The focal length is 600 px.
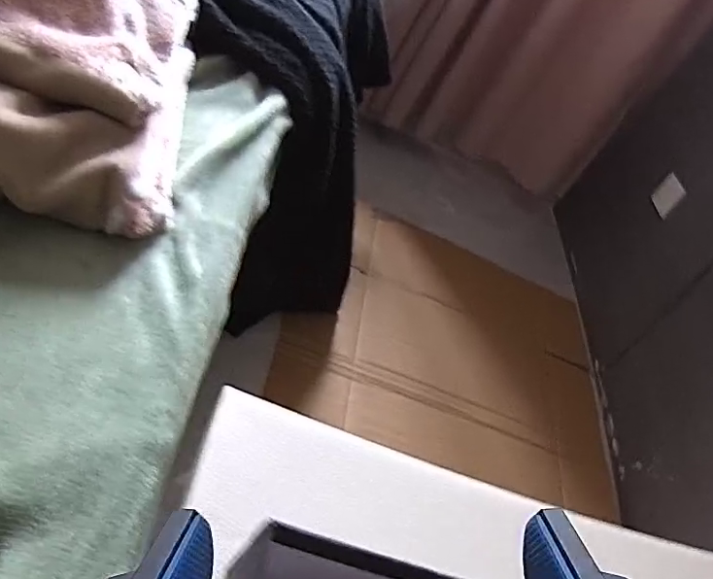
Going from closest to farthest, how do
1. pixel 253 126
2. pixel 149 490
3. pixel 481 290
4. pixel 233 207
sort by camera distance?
pixel 149 490 → pixel 233 207 → pixel 253 126 → pixel 481 290

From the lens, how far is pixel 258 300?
0.877m

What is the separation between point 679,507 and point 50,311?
3.179 ft

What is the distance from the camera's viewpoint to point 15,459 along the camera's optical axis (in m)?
0.212

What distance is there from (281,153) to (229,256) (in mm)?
248

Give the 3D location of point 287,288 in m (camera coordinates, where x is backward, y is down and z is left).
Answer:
(-0.896, -0.003, 0.104)

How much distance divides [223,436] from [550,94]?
1431mm

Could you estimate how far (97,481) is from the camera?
0.745ft

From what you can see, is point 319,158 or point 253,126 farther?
point 319,158

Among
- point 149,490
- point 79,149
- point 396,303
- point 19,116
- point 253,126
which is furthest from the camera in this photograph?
point 396,303

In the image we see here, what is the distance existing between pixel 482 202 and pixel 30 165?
138.8 centimetres

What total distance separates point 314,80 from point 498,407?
0.690 meters

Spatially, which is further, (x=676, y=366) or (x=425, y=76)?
(x=425, y=76)

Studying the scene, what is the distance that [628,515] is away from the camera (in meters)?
0.955

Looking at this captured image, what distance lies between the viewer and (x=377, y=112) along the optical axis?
1517 mm

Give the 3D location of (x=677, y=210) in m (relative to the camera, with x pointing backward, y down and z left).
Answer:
(-1.179, -0.192, -0.702)

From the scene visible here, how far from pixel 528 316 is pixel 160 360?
1.104 metres

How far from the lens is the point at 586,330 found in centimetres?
134.5

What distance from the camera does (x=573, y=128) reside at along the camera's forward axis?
58.55 inches

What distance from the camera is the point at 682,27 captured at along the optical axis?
1.265 m

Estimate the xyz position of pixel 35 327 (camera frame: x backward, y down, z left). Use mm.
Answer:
(-263, 15, 157)

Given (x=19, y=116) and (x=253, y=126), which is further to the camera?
(x=253, y=126)

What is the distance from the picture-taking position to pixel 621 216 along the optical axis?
138.0cm
